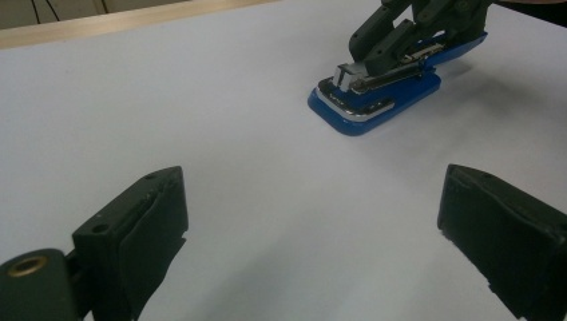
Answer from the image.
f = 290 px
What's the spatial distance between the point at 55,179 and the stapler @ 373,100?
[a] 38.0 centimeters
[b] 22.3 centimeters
b
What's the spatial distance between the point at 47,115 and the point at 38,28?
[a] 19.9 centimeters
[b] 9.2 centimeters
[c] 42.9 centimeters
a
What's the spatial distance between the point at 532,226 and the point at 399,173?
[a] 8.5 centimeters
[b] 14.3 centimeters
b
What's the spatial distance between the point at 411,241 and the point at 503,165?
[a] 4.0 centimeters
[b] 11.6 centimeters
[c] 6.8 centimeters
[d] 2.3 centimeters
b
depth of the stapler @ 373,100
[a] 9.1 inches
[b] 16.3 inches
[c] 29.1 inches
a
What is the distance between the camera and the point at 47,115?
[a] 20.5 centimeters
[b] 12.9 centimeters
a
